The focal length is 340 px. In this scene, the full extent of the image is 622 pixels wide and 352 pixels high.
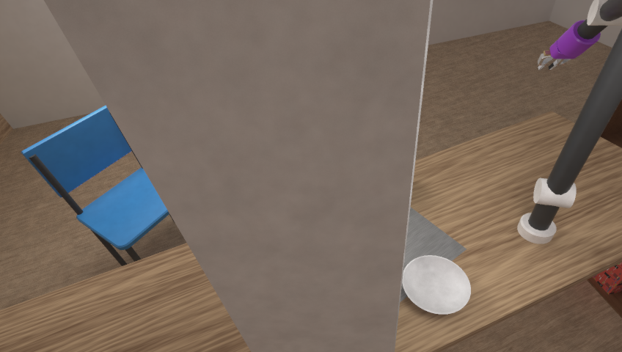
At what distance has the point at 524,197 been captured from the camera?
94.6cm

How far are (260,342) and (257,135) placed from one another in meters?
0.439

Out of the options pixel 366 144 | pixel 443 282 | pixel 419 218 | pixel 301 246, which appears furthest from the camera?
pixel 419 218

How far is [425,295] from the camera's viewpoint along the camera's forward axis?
30.26 inches

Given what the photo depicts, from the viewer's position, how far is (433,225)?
2.993 ft

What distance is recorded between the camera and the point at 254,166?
32.9 cm

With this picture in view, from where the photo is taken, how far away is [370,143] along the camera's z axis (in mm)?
312

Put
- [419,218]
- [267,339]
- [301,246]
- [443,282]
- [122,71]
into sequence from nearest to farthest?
[122,71]
[301,246]
[267,339]
[443,282]
[419,218]

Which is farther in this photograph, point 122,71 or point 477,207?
point 477,207

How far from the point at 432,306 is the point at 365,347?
0.210 m

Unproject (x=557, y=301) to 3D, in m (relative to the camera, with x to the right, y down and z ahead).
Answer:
(1.110, 0.567, 1.550)

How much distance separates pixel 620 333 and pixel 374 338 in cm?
148.7

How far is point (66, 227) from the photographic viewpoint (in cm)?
228.4

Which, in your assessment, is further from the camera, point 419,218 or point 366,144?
point 419,218

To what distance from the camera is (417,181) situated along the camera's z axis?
3.413 ft

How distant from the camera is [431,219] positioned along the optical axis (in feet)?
3.044

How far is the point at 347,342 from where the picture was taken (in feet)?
1.975

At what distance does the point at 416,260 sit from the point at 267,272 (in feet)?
1.569

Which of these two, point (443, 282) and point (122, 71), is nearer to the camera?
point (122, 71)

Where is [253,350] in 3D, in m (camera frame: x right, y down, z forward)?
(-0.104, 0.315, 0.621)

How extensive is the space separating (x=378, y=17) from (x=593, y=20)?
83.0cm

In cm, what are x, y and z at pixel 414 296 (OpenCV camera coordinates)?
(23.0, 26.8, 76.2)

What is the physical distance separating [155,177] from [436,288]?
670 millimetres
